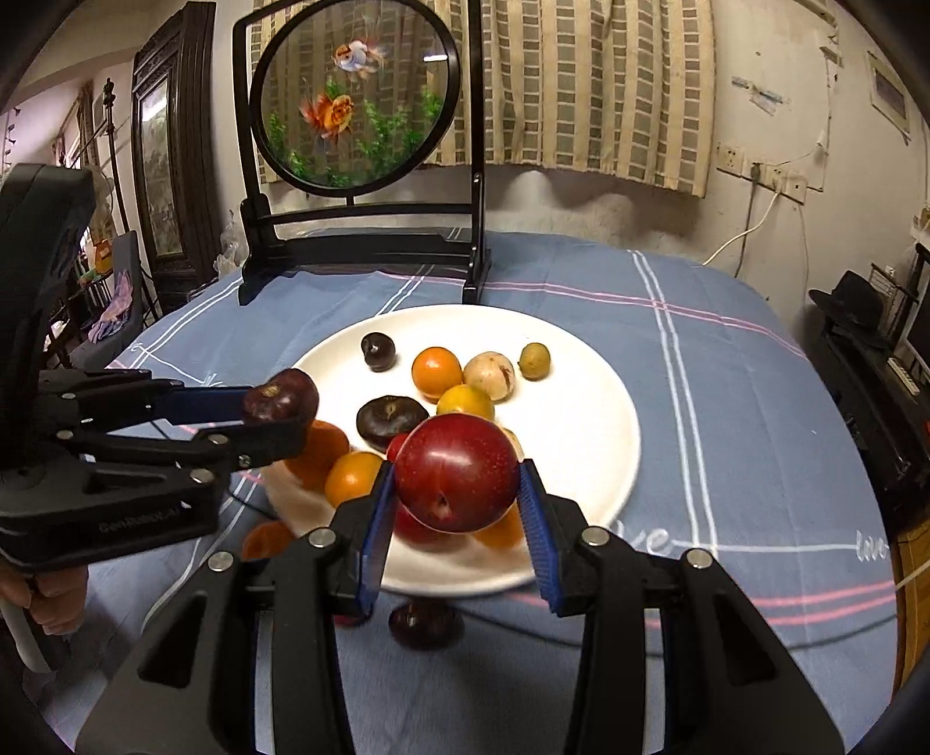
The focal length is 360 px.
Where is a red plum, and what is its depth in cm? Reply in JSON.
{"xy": [458, 479], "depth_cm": 10.1}
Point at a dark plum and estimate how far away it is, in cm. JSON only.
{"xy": [421, 625], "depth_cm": 13.3}
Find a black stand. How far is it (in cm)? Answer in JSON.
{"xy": [358, 99], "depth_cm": 31.9}
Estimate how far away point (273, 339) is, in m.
0.35
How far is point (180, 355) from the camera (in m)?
0.34
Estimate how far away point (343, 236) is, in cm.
45.1
